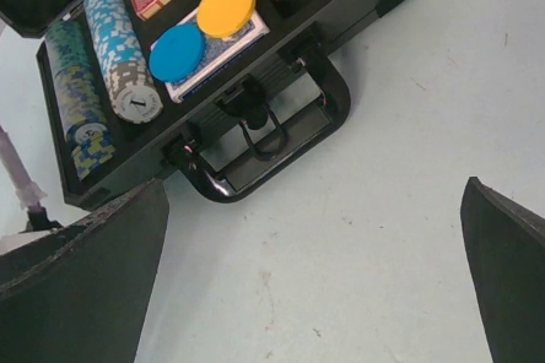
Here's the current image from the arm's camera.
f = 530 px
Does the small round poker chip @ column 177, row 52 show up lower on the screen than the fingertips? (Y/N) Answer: N
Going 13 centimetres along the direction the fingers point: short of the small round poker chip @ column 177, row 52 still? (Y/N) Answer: Y
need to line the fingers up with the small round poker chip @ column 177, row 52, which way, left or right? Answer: left
